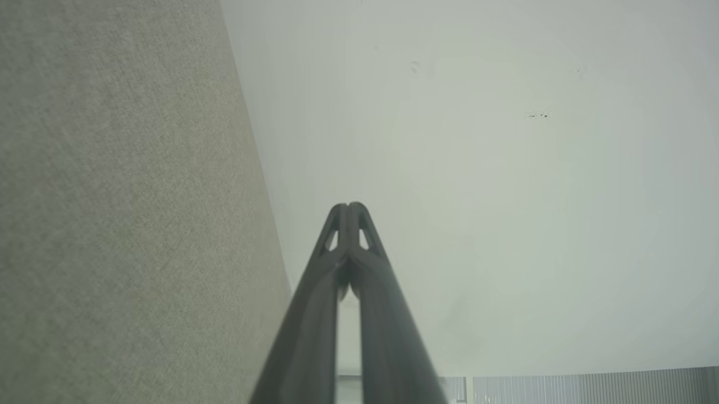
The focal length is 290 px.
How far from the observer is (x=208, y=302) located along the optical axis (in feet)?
0.84

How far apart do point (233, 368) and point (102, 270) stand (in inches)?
7.60

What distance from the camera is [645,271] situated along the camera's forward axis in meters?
0.73

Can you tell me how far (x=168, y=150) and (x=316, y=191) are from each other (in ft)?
1.52

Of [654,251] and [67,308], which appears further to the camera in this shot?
[654,251]

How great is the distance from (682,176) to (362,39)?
28.45 inches

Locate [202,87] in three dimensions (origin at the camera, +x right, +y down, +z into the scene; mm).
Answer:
(-137, -100, 248)

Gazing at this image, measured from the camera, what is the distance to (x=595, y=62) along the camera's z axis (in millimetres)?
481

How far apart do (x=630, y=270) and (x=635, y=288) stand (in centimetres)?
8.1

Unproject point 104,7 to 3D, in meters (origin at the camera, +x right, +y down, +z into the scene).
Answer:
(-0.143, -0.109, 0.151)

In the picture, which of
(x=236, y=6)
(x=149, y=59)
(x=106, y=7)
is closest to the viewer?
(x=106, y=7)

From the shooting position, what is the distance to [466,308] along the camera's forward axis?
0.88 metres

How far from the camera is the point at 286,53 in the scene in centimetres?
49.8

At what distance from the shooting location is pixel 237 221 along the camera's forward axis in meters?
0.31

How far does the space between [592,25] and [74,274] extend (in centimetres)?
69.6

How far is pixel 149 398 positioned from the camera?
0.615 feet

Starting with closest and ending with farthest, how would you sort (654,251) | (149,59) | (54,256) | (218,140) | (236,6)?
(54,256), (149,59), (218,140), (236,6), (654,251)

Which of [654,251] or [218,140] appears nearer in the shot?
[218,140]

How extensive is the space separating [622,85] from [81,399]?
0.78 m

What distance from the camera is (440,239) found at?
747mm

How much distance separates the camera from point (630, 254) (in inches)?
27.71

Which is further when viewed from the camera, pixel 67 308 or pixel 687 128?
pixel 687 128

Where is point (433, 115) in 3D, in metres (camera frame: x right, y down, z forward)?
(0.145, -0.170, 0.555)
